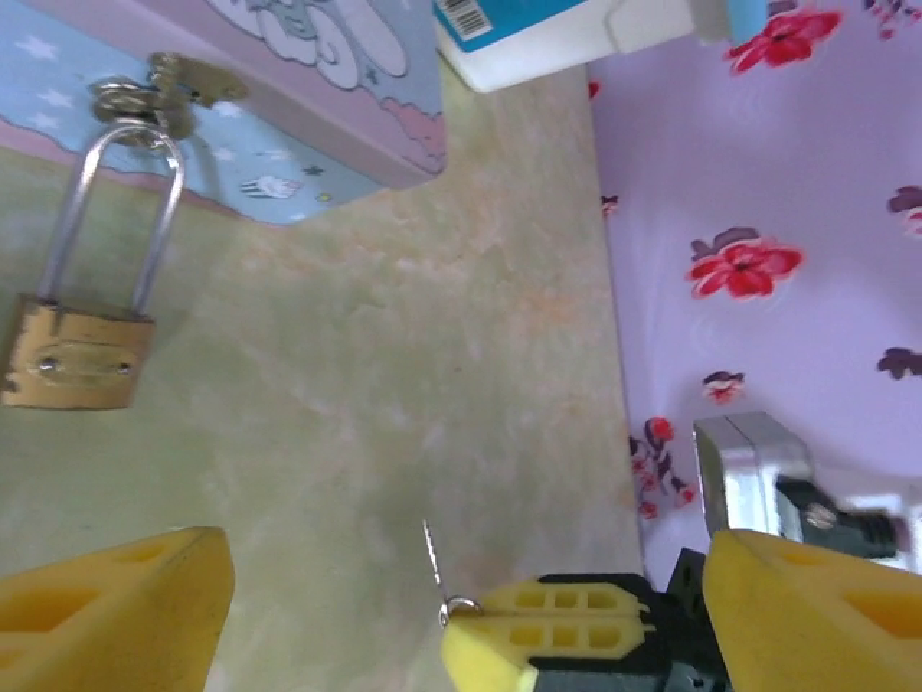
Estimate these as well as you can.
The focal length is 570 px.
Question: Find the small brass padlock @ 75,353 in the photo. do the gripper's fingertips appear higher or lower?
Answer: lower

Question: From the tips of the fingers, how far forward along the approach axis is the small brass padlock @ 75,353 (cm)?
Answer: 5 cm

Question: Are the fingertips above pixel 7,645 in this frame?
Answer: yes

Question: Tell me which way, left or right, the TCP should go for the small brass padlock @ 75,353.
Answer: left

